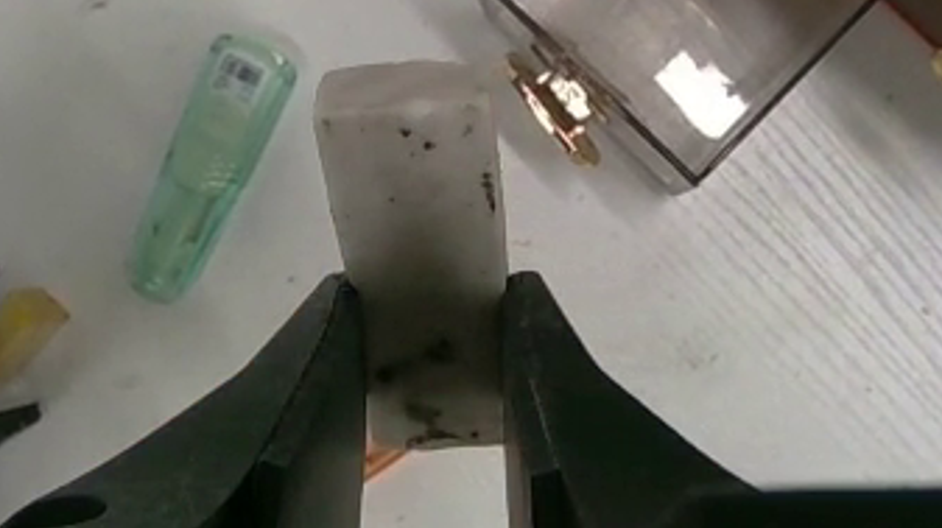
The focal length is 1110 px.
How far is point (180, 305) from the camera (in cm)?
34.3
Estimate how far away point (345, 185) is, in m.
0.133
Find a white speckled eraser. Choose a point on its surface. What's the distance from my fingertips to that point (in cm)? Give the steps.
Where the fingertips would meet: pixel (439, 299), depth ≈ 14.9 cm
White speckled eraser: pixel (406, 135), depth ≈ 12.9 cm
Ahead = object depth - fingertip depth = 12.9 - 14.9 = -2.0 cm
Right of the fingertips ≈ -0.3 cm
Down from the fingertips ≈ -2.2 cm
Distance = √(ahead² + right² + down²) = √((-2.0)² + (-0.3)² + (-2.2)²) = 3.0 cm
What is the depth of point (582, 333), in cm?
33.3
